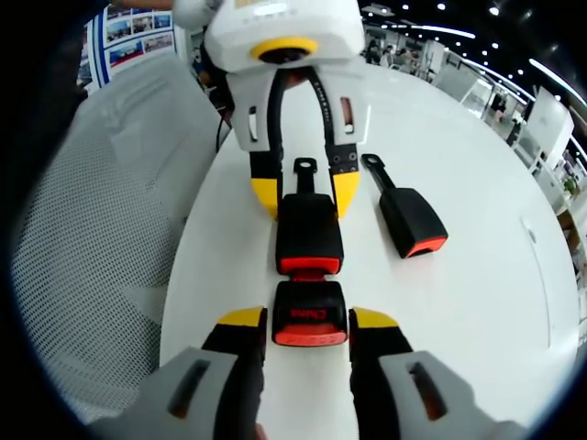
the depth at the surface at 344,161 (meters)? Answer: 0.138 m.
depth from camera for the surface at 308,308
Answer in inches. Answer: 4.5 in.
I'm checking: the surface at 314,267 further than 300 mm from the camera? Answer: No.
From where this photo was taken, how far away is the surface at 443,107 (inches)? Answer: 20.7 in.
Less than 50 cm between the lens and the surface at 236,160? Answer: Yes.
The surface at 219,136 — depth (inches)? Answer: 11.1 in.
